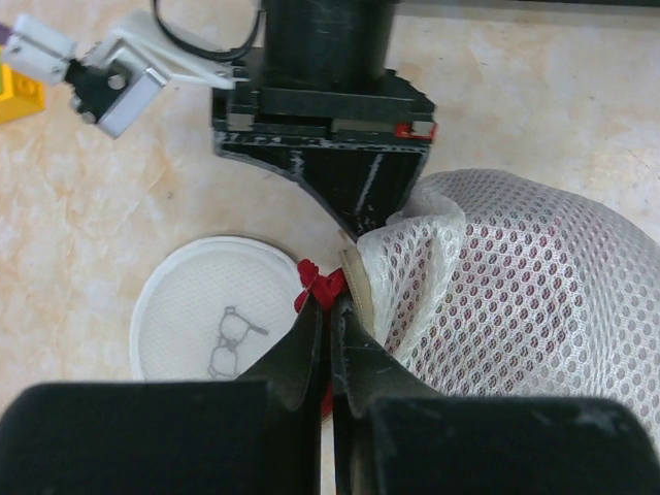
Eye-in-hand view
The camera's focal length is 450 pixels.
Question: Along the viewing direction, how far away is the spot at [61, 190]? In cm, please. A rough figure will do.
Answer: 38

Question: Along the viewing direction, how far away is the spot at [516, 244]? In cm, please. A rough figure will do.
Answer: 15

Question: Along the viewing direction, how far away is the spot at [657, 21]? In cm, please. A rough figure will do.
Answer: 28

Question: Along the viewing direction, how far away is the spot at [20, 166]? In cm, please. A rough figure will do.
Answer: 40

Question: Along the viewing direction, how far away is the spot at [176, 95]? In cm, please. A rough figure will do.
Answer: 36

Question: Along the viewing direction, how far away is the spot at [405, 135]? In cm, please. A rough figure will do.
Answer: 20

